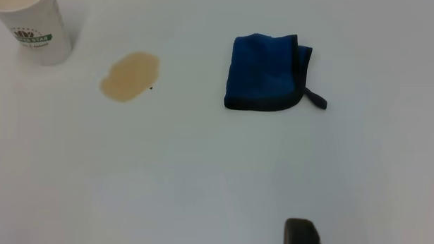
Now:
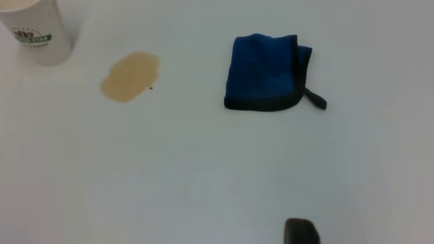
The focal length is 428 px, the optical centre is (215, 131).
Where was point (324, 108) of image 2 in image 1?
[324, 108]
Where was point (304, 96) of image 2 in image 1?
[304, 96]
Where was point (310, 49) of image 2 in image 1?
[310, 49]
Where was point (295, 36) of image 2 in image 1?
[295, 36]
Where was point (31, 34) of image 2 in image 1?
[31, 34]
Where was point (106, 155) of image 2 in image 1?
[106, 155]
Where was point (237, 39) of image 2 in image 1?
[237, 39]
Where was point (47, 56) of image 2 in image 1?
[47, 56]
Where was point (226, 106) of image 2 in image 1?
[226, 106]
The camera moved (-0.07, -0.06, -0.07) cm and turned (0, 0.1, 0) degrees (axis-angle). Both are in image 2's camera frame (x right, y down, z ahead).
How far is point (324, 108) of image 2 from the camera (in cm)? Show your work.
Match in image 1: (324, 108)
Lens distortion: small
With the camera's turn undone = (324, 108) rotated by (0, -0.1, 0) degrees = (323, 108)
Shift in x = 323 - 324 = -1 px, too small to triangulate
Estimated depth ~ 56.5 cm
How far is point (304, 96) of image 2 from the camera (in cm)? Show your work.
Match in image 1: (304, 96)
Lens distortion: small
With the camera's turn undone = (304, 96) rotated by (0, -0.1, 0) degrees = (303, 96)
Shift in x = 303 - 304 = -1 px, too small to triangulate
Estimated depth ~ 58.0 cm
